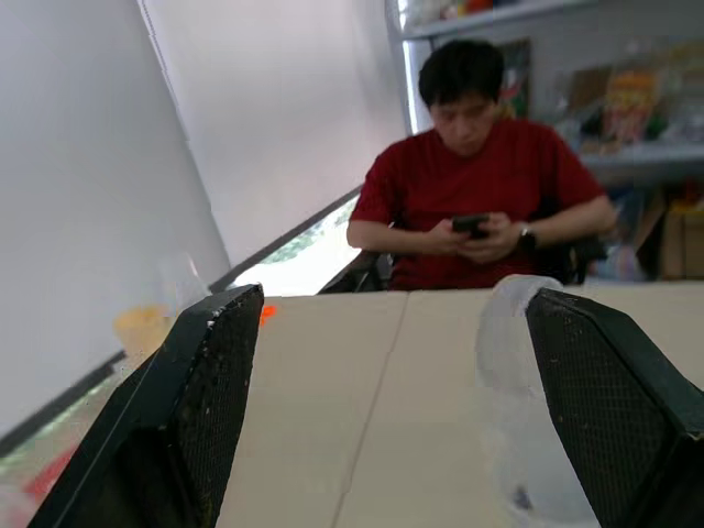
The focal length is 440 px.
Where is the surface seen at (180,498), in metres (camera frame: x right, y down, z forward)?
(-0.026, 0.035, 0.064)

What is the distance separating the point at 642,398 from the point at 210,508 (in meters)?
0.070

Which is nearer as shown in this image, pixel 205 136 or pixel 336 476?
pixel 336 476

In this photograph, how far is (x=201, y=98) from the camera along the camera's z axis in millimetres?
917

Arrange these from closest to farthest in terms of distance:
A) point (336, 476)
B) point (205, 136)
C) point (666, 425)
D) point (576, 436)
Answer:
point (666, 425) < point (576, 436) < point (336, 476) < point (205, 136)

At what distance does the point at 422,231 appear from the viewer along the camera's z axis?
1.085 metres

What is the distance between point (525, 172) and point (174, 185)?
0.795 m

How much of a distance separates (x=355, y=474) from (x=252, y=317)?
1.089 feet

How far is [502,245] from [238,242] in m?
0.596

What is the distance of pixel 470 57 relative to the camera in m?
0.910

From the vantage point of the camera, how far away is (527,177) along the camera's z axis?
3.412ft

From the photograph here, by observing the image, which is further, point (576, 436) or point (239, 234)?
point (239, 234)

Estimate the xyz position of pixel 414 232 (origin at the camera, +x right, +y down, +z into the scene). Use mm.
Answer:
(156, -87, 1097)

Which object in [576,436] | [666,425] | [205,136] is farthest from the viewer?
[205,136]

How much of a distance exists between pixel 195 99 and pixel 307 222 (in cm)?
47.3

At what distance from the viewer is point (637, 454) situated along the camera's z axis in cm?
6.5

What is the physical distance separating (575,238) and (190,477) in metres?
1.078

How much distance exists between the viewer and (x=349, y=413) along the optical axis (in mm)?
447

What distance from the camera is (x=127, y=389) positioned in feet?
0.208

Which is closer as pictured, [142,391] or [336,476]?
[142,391]

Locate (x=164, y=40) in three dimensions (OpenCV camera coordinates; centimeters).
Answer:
(-37.0, -44.8, 84.2)

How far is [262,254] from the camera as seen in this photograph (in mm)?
1088

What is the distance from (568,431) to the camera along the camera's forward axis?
8.4 cm
